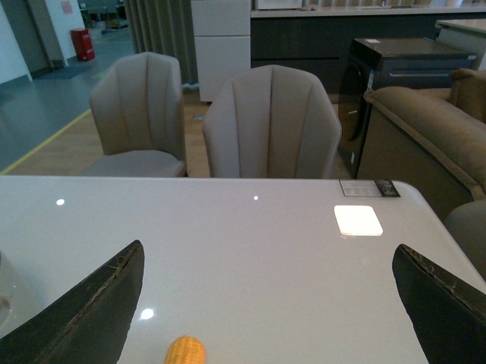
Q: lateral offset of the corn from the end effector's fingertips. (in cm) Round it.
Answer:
left 8
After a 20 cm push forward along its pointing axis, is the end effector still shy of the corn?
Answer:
no
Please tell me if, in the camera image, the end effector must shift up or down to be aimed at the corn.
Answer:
down
